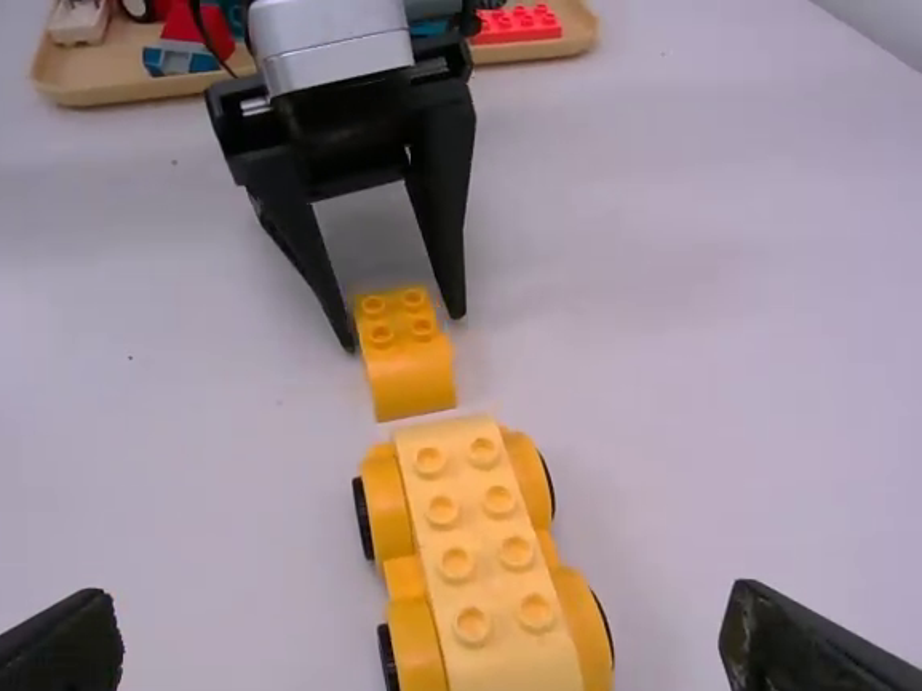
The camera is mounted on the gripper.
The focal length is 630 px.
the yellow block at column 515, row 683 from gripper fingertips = 2.7 in.
